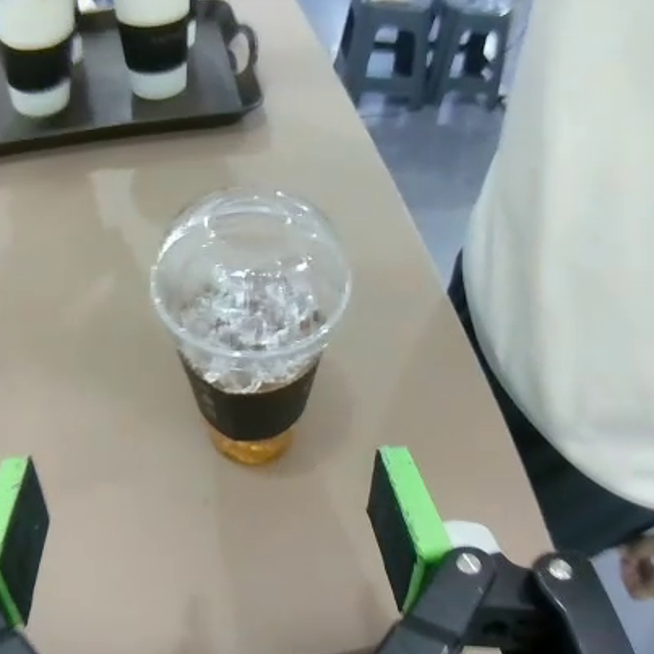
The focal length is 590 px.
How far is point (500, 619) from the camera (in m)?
0.08
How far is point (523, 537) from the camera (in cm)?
32.4
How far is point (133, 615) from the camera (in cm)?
29.3
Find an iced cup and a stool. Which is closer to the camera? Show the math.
Iced cup: pixel (252, 273), depth ≈ 23.7 cm
Stool: pixel (370, 17), depth ≈ 199.1 cm
Depths: 23.7 < 199.1
Closer: iced cup
